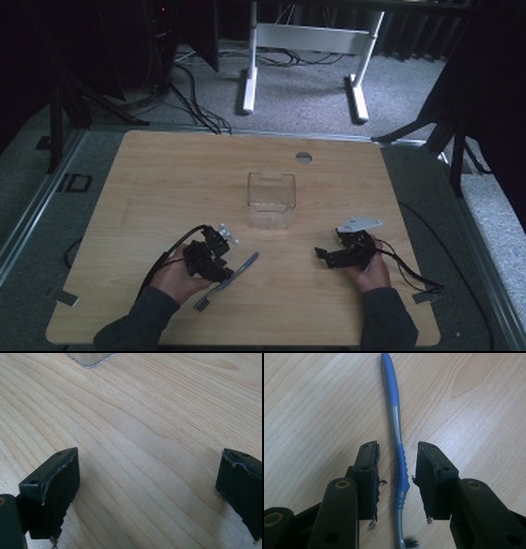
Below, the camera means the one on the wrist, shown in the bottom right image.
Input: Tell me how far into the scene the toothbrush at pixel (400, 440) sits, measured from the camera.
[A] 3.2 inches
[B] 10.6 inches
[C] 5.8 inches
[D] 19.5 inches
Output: C
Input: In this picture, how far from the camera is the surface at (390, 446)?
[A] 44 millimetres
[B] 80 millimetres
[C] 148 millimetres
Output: C
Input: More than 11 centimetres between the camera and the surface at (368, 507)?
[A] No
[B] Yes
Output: A
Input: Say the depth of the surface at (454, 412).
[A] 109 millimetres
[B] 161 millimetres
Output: B
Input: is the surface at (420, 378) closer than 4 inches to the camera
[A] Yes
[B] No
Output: B
